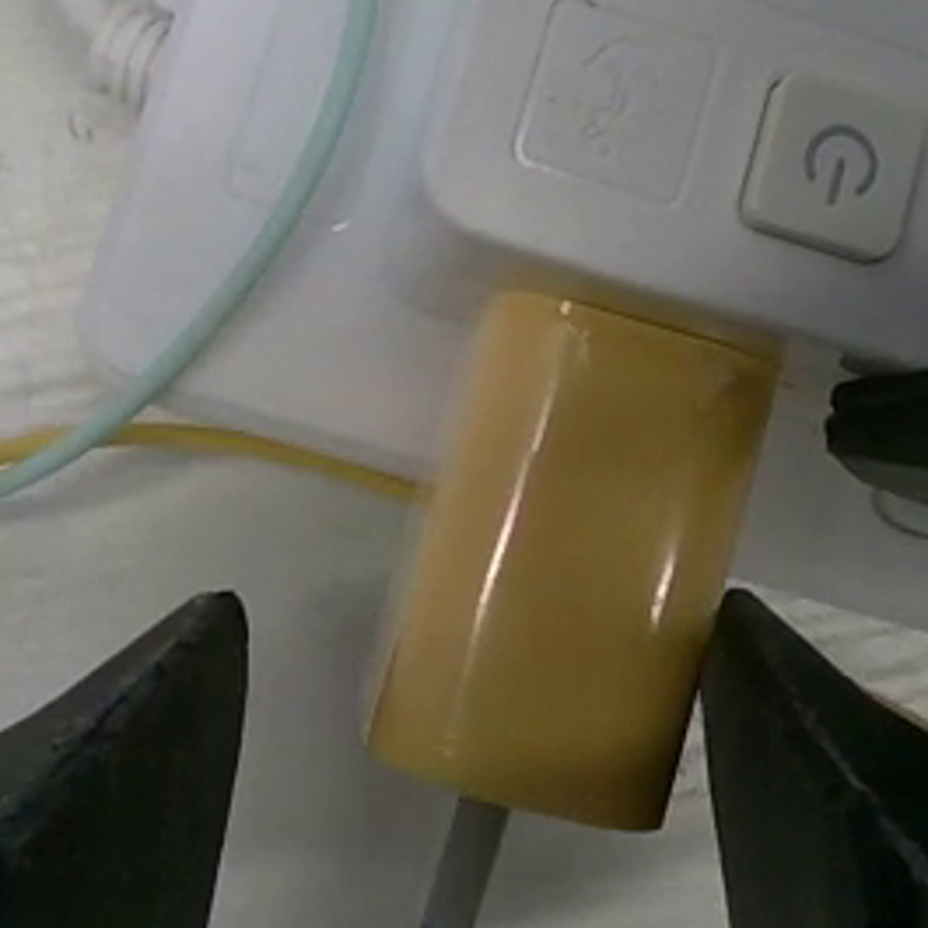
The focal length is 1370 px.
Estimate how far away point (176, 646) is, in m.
0.125
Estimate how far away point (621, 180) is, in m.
0.103
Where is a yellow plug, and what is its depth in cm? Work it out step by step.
Location: (565, 558)
Endpoints: (365, 727), (663, 806)
Span in pixels = sqrt((663 - 365)**2 + (806 - 727)**2) = 308 px
True span ~ 2.7 cm
Distance = focal length * true span / span in pixels = 1370 * 2.7 / 308 = 12.0 cm
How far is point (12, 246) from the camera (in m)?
0.179
